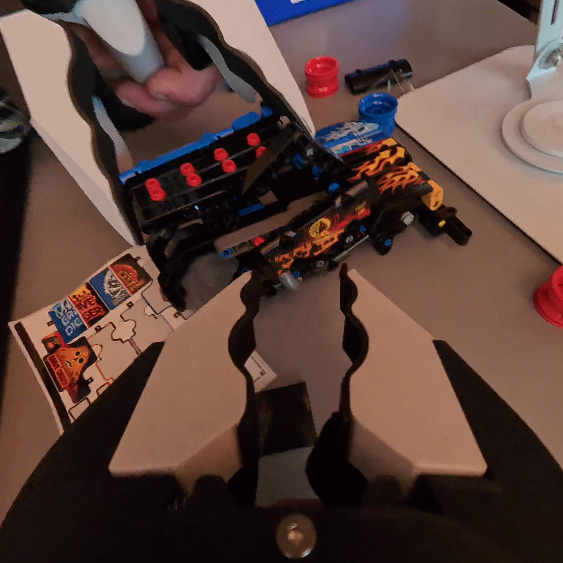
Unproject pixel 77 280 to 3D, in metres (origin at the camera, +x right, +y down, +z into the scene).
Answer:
(-0.143, 0.001, 0.246)

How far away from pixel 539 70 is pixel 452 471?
0.35 metres

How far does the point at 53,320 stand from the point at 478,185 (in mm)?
303

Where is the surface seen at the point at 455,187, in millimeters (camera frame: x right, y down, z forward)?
(125, -65, 236)

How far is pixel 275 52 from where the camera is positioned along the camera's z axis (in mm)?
152

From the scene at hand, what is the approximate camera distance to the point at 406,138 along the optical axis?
0.895ft

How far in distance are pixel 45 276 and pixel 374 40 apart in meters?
0.38

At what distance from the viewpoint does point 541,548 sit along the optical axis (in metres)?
0.05

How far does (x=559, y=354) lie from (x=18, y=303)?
1.105 feet

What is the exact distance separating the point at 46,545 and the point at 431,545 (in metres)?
0.06

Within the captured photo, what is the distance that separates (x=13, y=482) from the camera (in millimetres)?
177

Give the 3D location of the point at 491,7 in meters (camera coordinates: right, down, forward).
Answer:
(0.221, -0.284, 0.360)

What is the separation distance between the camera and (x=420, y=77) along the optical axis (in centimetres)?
31.4

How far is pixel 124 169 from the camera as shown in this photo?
0.627ft

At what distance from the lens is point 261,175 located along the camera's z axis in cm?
14.3

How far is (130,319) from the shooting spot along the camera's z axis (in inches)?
8.69

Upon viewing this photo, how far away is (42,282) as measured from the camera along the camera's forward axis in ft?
0.82
